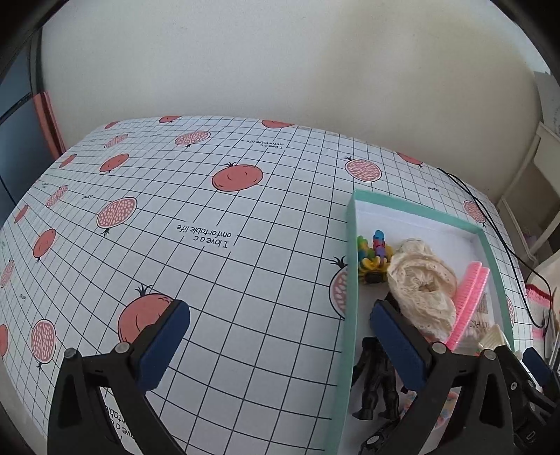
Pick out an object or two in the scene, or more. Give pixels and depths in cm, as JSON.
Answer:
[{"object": "pomegranate-print tablecloth", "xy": [209, 245], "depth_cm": 20.9}]

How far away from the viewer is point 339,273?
197mm

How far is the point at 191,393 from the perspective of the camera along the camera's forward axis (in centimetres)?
12.4

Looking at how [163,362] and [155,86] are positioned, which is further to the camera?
[155,86]

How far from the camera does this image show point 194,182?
268mm

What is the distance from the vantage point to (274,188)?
0.873ft

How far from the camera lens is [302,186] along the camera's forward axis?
0.272 metres

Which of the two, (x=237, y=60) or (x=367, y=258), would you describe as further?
(x=237, y=60)

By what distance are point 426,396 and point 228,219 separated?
226 millimetres

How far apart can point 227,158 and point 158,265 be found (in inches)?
7.70

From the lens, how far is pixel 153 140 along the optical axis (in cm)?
35.6

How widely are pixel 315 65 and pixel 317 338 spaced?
0.468m

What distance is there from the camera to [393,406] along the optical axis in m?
0.103

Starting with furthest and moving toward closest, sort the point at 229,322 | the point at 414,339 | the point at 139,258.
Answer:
the point at 139,258 → the point at 229,322 → the point at 414,339

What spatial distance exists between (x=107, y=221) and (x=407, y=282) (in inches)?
13.61

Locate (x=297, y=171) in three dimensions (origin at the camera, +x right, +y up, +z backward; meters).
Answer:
(0.025, 0.097, -0.292)

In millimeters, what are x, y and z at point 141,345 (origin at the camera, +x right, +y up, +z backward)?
(-53, -40, -63)

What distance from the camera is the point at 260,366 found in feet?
0.469
